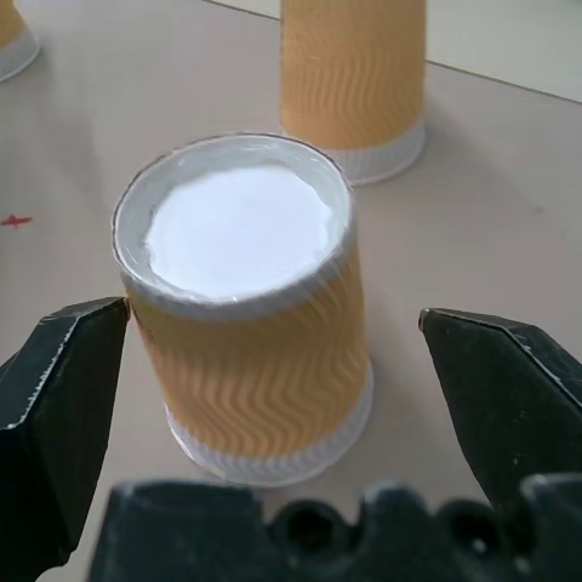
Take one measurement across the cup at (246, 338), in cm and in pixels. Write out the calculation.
Physical size ≈ 9.8 cm
Opposite edges: (224, 136), (263, 485)
Apparent size = √((263 − 224)² + (485 − 136)²) = 351 px
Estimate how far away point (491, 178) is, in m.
0.21
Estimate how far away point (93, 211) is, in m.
0.23
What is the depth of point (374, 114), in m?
0.19
